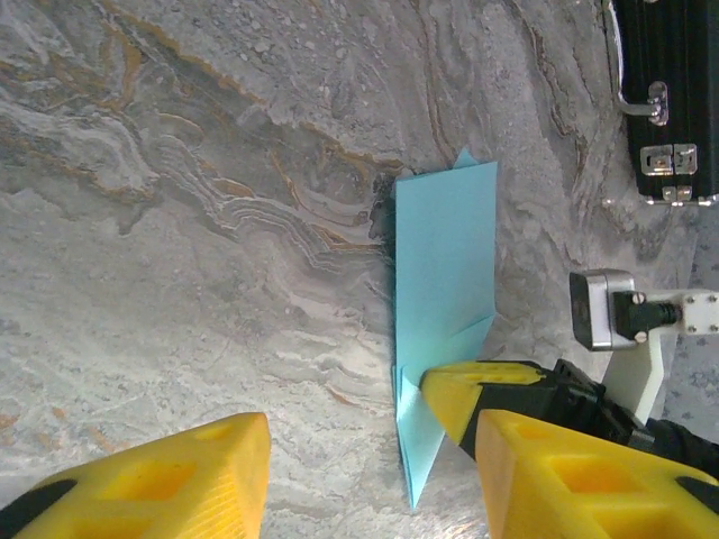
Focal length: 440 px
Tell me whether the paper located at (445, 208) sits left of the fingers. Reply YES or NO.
NO.

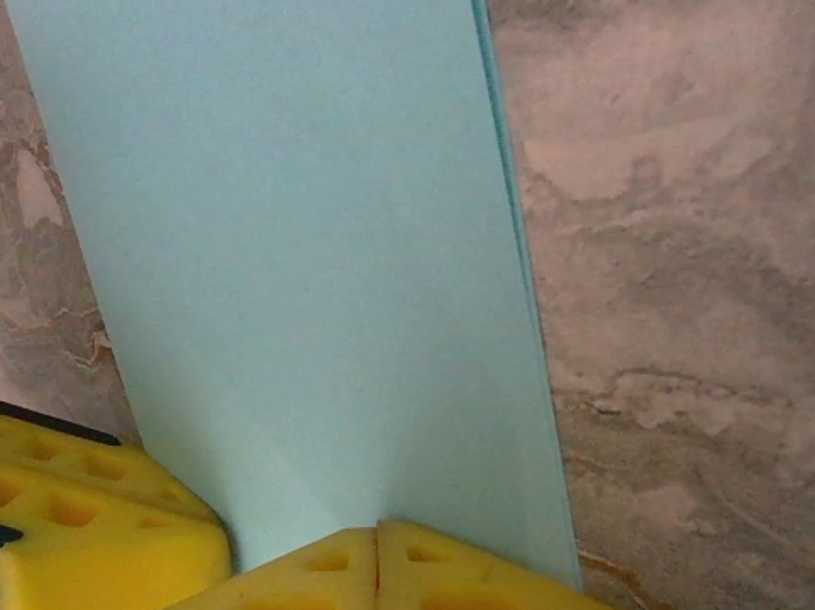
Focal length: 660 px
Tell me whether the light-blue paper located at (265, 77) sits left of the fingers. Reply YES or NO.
YES.

